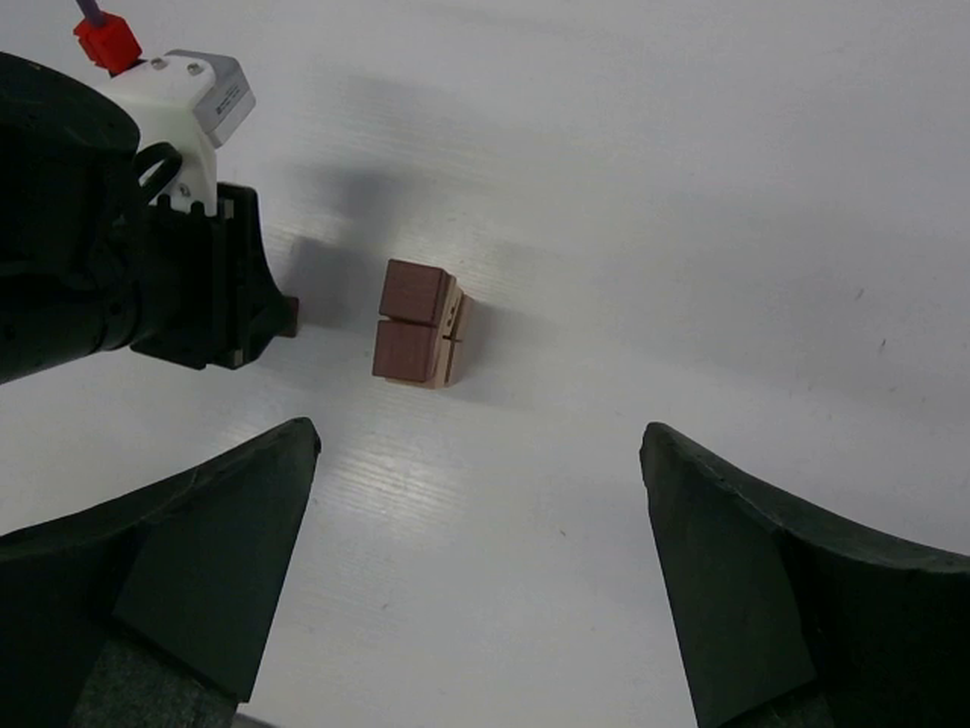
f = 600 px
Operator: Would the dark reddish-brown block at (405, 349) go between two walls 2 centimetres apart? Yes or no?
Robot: No
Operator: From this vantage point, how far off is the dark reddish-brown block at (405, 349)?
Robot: Depth: 31.2 centimetres.
